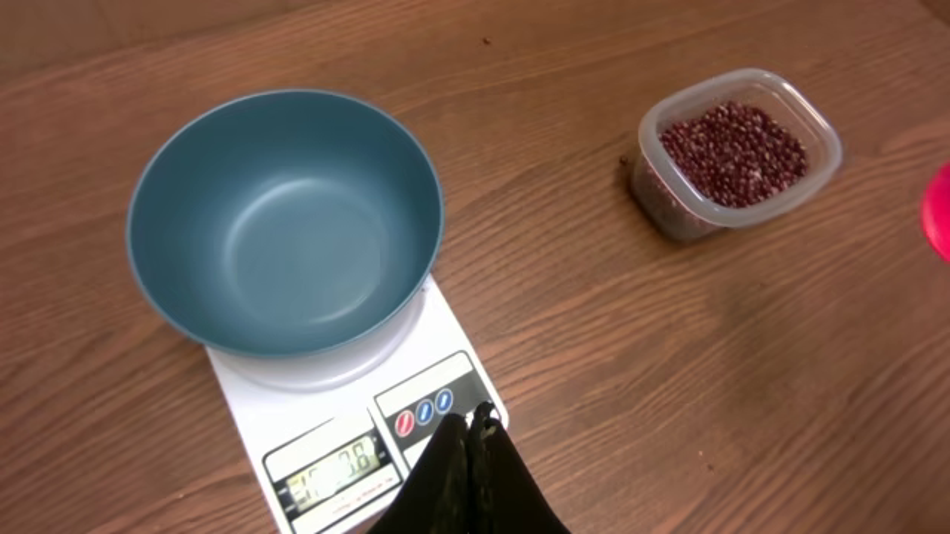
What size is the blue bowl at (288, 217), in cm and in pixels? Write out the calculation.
Actual size ≈ 16.3 cm
Edge pixels: (133, 265), (436, 182)
Size in pixels = √((436 - 133)² + (265 - 182)²) = 314 px
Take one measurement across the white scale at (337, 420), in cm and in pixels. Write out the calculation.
Actual size ≈ 15.1 cm
Edge pixels: (246, 452), (478, 360)
Size in pixels = √((478 - 246)² + (452 - 360)²) = 250 px
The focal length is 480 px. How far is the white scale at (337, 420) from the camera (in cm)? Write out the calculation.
Distance = focal length × actual size / size in pixels = 480 × 15.1 / 250 = 29.0 cm
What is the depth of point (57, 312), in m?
0.321
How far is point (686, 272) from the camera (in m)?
0.400
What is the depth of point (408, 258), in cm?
31.4
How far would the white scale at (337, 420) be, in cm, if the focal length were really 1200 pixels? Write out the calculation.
Distance = focal length × actual size / size in pixels = 1200 × 15.1 / 250 = 72.5 cm
